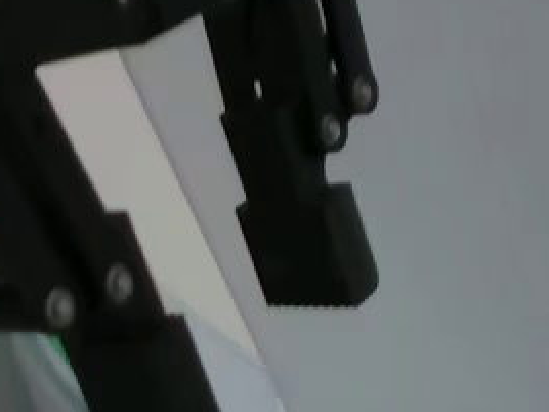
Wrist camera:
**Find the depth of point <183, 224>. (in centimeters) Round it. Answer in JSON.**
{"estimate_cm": 49}

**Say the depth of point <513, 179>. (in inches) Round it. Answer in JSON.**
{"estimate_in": 17}

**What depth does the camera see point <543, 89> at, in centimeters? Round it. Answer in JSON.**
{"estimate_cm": 44}

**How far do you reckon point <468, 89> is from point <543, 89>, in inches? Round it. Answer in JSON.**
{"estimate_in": 1}

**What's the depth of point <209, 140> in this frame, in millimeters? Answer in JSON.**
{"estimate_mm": 514}

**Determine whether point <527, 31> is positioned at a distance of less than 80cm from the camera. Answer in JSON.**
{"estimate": true}

